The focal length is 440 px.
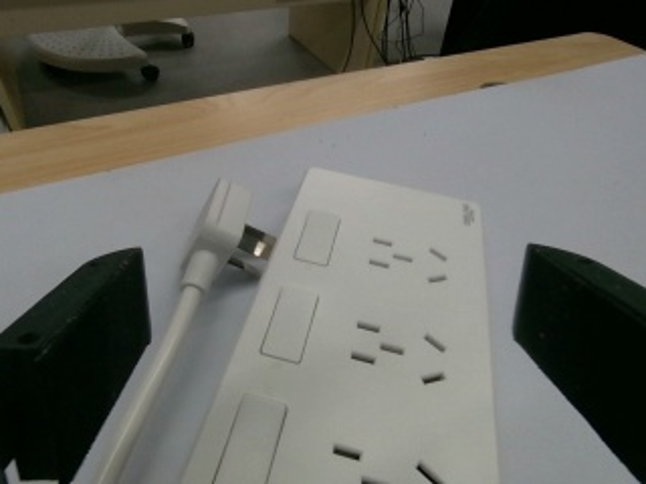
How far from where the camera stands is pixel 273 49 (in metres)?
1.82

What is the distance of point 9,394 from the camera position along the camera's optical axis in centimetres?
5.9

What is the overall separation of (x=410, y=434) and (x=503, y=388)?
61 mm

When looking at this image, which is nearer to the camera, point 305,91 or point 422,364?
point 422,364

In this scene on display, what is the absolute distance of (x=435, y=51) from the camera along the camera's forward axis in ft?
5.77

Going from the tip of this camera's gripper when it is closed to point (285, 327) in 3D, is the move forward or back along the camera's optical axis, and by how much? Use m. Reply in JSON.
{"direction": "forward", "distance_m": 0.037}

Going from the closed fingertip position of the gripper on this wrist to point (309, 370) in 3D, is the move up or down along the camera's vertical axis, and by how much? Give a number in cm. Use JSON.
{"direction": "down", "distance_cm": 3.4}

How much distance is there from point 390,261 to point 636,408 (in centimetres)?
11.0

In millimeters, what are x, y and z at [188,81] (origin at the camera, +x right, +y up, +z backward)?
(-488, 582, -1548)

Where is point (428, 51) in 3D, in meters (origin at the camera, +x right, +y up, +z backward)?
(0.410, 0.747, -1.751)

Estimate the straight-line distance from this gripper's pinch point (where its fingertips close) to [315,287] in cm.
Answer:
5.2

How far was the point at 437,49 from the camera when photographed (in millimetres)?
1758

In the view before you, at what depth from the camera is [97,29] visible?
152.2cm

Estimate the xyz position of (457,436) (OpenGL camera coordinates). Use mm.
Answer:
(40, -58, -134)

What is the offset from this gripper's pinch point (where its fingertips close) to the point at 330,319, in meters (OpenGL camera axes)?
(0.003, -0.020, -0.042)

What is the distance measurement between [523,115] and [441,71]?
117mm

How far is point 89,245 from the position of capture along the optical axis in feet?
0.64

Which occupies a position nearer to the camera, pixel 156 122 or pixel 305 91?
pixel 156 122

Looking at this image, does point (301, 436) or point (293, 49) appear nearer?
point (301, 436)

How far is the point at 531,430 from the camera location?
16.4 cm

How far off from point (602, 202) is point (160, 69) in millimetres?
1661

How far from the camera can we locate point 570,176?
28.5cm

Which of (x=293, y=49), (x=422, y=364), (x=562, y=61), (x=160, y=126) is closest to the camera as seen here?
(x=422, y=364)

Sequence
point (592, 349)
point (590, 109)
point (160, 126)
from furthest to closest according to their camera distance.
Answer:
point (590, 109) > point (160, 126) > point (592, 349)

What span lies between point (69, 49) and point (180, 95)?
40.4cm

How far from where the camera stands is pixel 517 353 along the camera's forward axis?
18.7 cm

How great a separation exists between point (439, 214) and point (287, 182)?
8.6 centimetres
